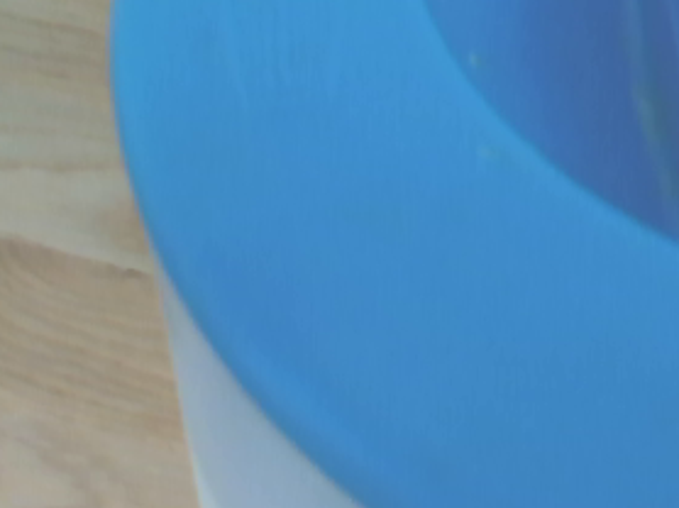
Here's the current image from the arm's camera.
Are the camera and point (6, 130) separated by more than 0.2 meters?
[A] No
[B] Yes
B
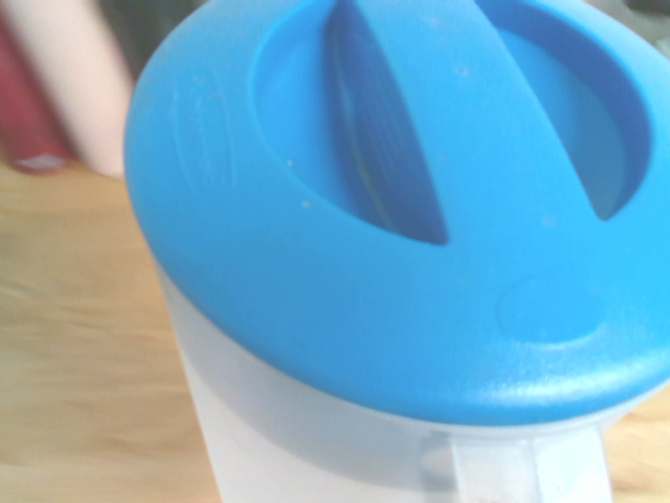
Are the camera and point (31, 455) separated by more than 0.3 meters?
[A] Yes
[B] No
A
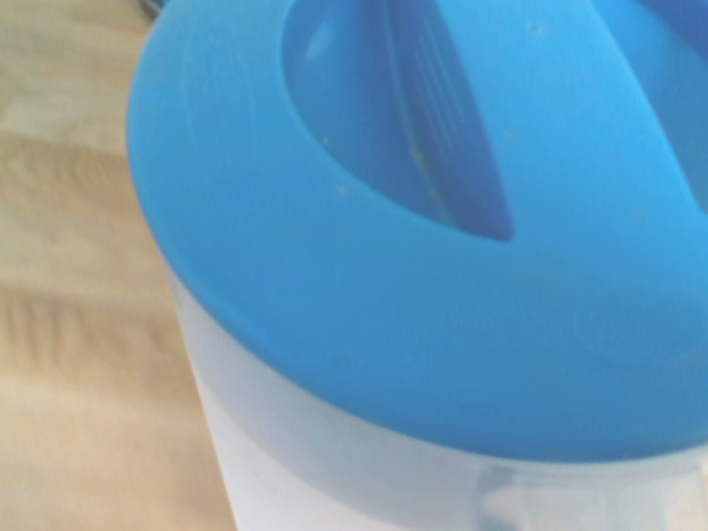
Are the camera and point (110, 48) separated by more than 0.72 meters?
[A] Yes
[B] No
B
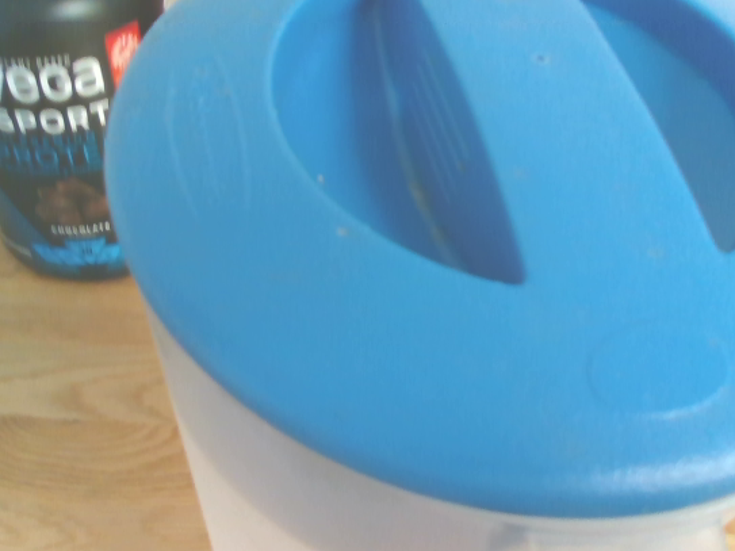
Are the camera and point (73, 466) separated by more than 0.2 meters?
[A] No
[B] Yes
B
